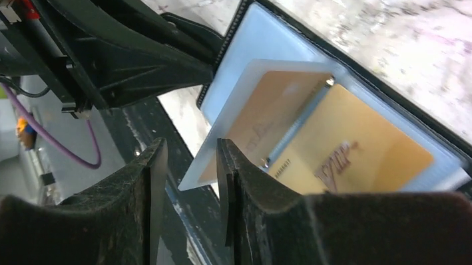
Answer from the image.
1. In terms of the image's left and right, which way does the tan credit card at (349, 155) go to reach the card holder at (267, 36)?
left
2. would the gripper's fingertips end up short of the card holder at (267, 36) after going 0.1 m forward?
Nope
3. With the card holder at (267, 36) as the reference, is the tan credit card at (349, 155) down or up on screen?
down
